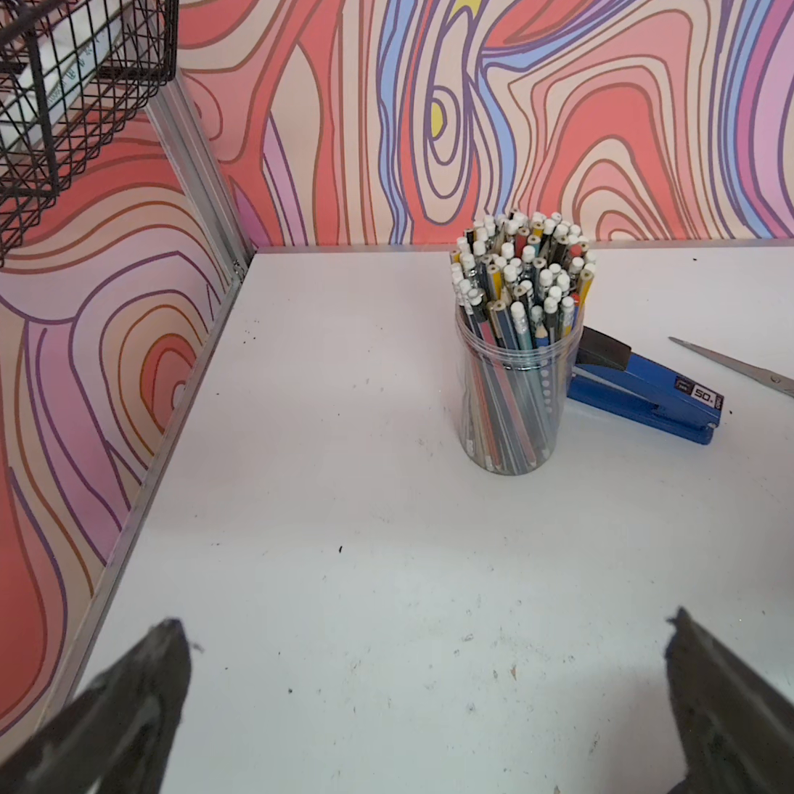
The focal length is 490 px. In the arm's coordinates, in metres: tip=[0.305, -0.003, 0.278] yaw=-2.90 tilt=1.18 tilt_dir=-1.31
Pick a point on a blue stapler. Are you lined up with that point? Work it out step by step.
Blue stapler: at (648, 395)
Spot straight below the gripper: (445, 766)
Error right in the image ≈ 0.178 m
Error up in the image ≈ 0.226 m
Image right, in the arm's axes = (cos(yaw), sin(yaw)) = (cos(-2.90), sin(-2.90)) = (-0.971, -0.239)
Image up, in the arm's axes = (-sin(yaw), cos(yaw)) = (0.239, -0.971)
Move = error right × image right + error up × image up = 0.178 × (-0.971, -0.239) + 0.226 × (0.239, -0.971) = (-0.119, -0.262) m
Goal = tip + move = (0.305, -0.003) + (-0.119, -0.262) = (0.186, -0.265) m
Distance to move = √((-0.119)² + (-0.262)²) = 0.288 m
Lined up (within 0.02 m)? 0.288 ≥ 0.02, so no
